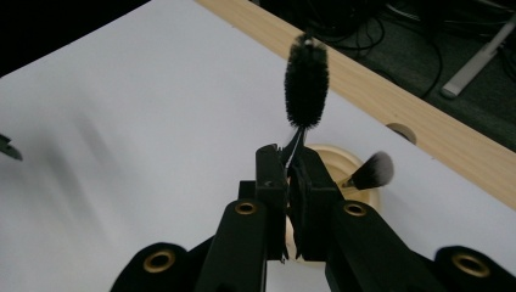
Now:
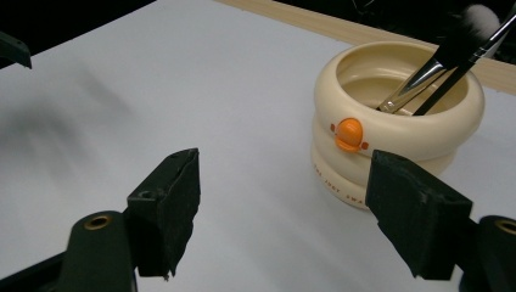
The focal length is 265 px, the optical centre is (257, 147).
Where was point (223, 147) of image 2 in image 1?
[200, 190]
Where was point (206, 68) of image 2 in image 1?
[192, 100]
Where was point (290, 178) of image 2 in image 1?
hidden
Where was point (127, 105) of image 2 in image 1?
[121, 134]
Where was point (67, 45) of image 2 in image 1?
[64, 51]
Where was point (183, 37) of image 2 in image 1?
[173, 56]
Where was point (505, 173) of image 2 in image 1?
[409, 239]
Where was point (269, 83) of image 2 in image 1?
[246, 125]
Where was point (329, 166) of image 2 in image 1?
hidden
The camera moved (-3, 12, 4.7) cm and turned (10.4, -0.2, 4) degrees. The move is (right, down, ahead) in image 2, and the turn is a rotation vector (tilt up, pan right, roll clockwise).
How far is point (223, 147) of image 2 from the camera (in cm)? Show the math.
In image 1: (200, 190)
Lens distortion: small
Corrected for the turn = (200, 190) rotated by (-10.4, 0.2, -4) degrees = (203, 245)
Disparity in y = 245 − 147 = 98 px
Pixels from centre = 245 − 147 = 98 px
Depth = (focal length × move down − pixels from centre × move ahead) ÷ disparity = (265 × 12 − 98 × 4.7) ÷ 98 = (3180 − 460.6) ÷ 98 = 2719.4 ÷ 98 = 27.7 cm
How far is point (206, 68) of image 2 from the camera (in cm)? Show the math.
In image 1: (192, 100)
Lens distortion: small
Corrected for the turn = (192, 100) rotated by (-10.4, 0.2, -4) degrees = (192, 153)
Disparity in y = 153 − 68 = 85 px
Pixels from centre = 153 − 147 = 6 px
Depth = (focal length × move down − pixels from centre × move ahead) ÷ disparity = (265 × 12 − 6 × 4.7) ÷ 85 = (3180 − 28.2) ÷ 85 = 3151.8 ÷ 85 = 37.1 cm
